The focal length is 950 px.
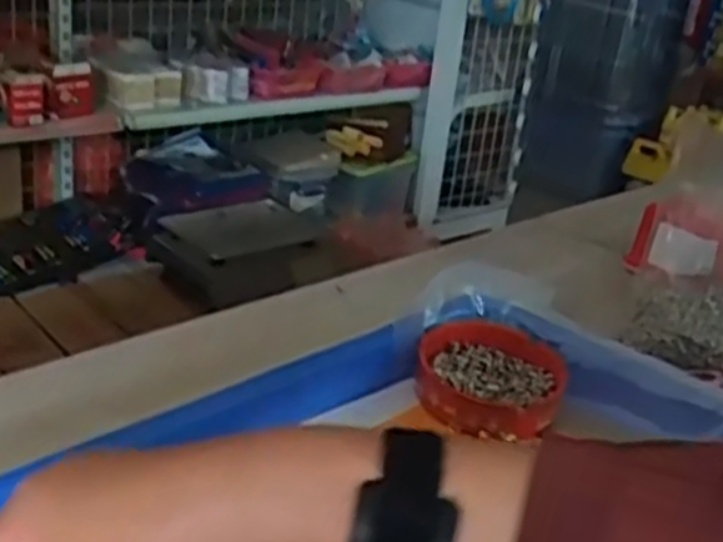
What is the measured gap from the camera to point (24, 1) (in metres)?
1.63

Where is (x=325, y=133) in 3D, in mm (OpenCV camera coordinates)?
(-77, -294, 2021)

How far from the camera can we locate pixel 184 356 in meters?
0.69

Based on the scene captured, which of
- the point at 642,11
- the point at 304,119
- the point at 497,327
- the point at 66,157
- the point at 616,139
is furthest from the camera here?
the point at 616,139

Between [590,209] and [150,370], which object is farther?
[590,209]

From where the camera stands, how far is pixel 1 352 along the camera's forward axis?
4.845 feet

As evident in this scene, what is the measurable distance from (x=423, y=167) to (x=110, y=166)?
706 mm

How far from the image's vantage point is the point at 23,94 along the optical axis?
1.53 meters

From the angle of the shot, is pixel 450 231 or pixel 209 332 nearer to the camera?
pixel 209 332

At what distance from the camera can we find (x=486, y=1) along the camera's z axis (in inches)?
75.52

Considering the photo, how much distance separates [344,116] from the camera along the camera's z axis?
201.2 cm

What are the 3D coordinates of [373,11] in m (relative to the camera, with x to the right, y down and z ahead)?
(0.026, -0.536, 1.965)

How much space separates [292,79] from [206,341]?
1.23 metres

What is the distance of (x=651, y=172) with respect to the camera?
2.65 meters

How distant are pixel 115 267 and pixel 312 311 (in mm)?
1078

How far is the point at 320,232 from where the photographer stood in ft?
5.94

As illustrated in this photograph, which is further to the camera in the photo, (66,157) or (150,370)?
(66,157)

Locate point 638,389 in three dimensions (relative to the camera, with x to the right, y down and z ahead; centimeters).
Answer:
(17.7, 7.5, 61.2)

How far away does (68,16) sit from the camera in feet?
5.53

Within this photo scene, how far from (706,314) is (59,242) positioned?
132.2 centimetres

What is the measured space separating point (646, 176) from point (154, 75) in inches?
59.91

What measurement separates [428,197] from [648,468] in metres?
1.95

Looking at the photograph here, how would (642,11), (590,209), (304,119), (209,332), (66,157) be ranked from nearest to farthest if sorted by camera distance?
1. (209,332)
2. (590,209)
3. (66,157)
4. (304,119)
5. (642,11)
